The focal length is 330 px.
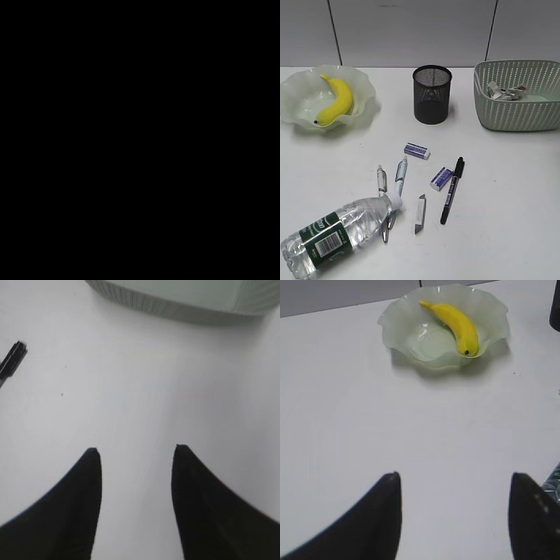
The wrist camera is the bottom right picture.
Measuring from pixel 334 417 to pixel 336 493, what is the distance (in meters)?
0.123

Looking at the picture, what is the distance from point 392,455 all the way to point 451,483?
0.282 ft

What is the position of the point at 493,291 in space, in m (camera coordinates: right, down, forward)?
(0.153, -0.267, 0.673)

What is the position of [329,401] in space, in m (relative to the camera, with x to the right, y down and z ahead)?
(-0.134, -0.028, 0.509)

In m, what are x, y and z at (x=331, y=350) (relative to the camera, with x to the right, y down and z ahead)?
(-0.154, -0.122, 0.592)

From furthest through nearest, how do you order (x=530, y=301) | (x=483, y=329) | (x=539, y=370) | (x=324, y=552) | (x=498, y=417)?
(x=530, y=301), (x=483, y=329), (x=539, y=370), (x=498, y=417), (x=324, y=552)

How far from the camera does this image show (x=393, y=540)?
109 mm

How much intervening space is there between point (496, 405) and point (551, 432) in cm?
8.4

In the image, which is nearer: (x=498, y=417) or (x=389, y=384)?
(x=498, y=417)

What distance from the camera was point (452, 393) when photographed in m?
0.493

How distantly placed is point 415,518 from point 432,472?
0.197 feet

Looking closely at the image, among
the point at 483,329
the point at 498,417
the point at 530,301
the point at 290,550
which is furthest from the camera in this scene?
the point at 530,301

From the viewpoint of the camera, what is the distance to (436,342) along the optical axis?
573 millimetres

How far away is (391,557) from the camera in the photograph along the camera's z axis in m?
0.108

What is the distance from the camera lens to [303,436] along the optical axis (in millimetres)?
470

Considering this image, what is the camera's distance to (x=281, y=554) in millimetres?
368

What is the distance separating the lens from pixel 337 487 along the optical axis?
0.412 metres

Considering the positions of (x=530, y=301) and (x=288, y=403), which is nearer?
(x=288, y=403)

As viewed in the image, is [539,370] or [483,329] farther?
[483,329]

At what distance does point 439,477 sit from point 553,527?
327 millimetres

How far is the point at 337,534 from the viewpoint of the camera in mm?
82

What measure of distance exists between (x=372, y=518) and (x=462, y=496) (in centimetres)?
30.9

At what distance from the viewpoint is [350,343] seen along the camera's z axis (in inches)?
23.64
